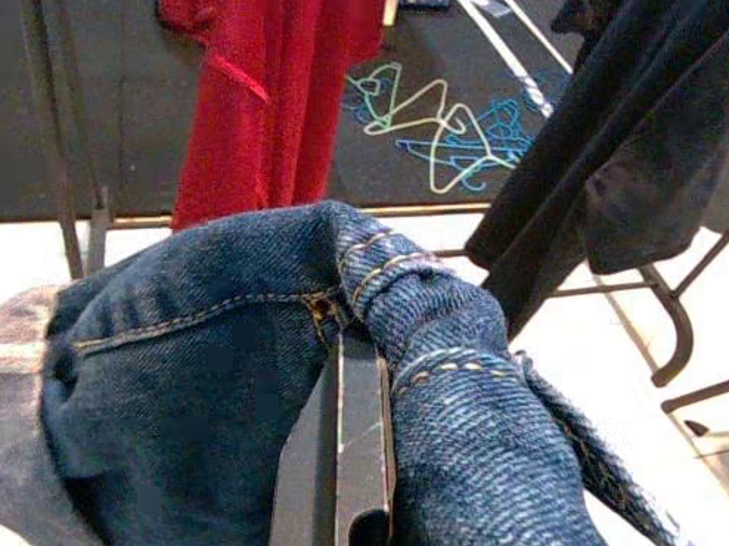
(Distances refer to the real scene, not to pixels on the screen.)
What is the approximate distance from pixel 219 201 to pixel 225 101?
0.309 ft

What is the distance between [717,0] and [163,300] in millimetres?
598

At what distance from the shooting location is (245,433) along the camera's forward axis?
0.14 metres

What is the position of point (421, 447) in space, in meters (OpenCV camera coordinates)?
(0.007, 0.022, 0.078)

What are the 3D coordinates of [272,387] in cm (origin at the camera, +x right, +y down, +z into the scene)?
(-2.0, 2.5, 13.2)

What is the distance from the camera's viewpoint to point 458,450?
0.245ft

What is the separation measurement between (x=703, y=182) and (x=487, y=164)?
85.2 cm

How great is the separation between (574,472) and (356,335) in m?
0.04

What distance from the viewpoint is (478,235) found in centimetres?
96.9

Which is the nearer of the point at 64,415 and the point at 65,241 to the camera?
the point at 64,415

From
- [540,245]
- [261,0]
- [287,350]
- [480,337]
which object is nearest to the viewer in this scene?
[480,337]

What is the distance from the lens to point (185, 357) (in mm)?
133

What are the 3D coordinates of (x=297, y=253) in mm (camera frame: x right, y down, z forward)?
(-14, -4, 123)

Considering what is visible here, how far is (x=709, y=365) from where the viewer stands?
116.3 cm

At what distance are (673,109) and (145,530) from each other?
59.9 centimetres

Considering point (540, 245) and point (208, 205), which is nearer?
point (208, 205)

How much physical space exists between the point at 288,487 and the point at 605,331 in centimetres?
119.2

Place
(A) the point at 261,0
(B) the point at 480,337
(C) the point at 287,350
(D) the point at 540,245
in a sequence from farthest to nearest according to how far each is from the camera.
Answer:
1. (D) the point at 540,245
2. (A) the point at 261,0
3. (C) the point at 287,350
4. (B) the point at 480,337

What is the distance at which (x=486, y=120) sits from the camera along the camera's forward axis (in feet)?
5.11

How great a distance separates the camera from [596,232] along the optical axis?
680mm

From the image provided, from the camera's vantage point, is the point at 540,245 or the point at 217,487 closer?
the point at 217,487

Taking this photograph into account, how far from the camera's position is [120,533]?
0.532ft

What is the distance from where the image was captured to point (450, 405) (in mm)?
80
